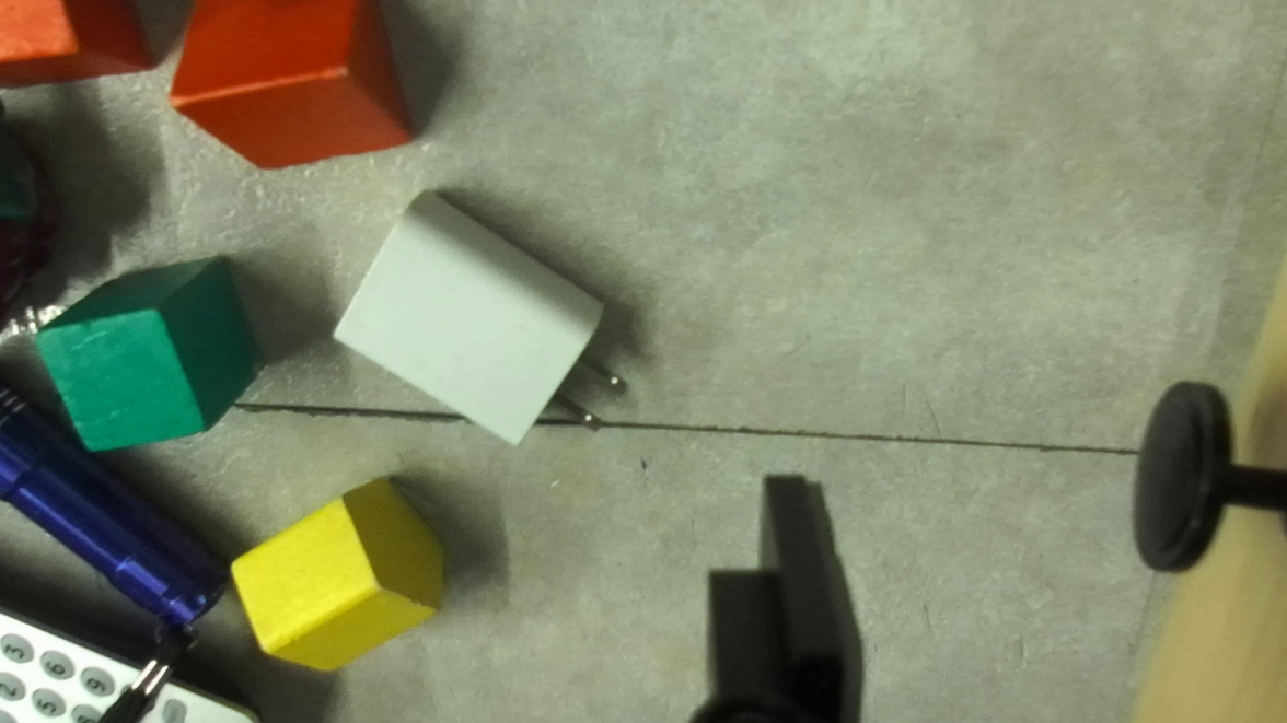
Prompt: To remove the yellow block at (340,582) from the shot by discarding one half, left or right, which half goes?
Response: left

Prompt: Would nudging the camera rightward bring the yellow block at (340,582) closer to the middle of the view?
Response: no

